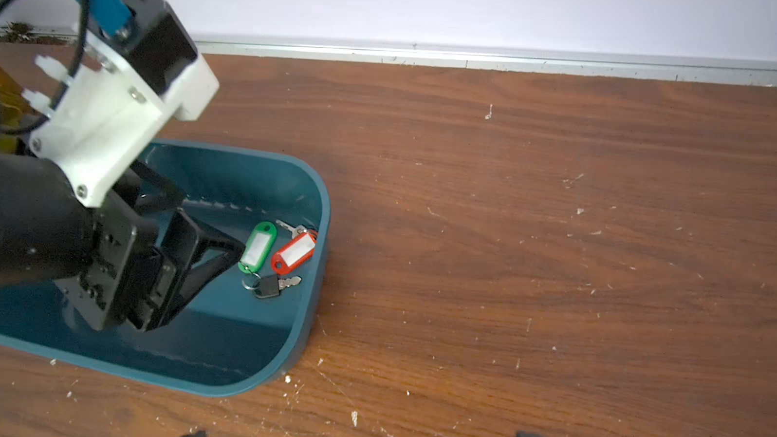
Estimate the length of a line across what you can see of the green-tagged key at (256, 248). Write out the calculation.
Actual size ≈ 4.9 cm
Opposite edges: (245, 272), (270, 222)
Size in pixels = √((270 - 245)² + (272 - 222)²) = 56 px
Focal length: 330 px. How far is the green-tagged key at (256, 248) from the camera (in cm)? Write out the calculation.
Distance = focal length · actual size / size in pixels = 330 · 4.9 / 56 = 28.9 cm
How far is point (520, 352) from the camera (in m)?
0.257
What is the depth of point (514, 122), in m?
0.352
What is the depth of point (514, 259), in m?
0.288
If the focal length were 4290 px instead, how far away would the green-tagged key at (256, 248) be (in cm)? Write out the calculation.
Distance = focal length · actual size / size in pixels = 4290 · 4.9 / 56 = 375.4 cm
